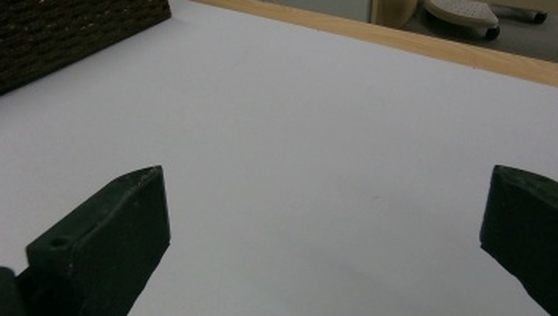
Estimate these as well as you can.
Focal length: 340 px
depth of the spot at 14,202
Answer: 0.275 m
depth of the spot at 201,55
Answer: 0.428 m
depth of the spot at 255,183
Answer: 0.266 m
depth of the spot at 231,178
Answer: 0.271 m
depth of the spot at 271,35
Answer: 0.454 m
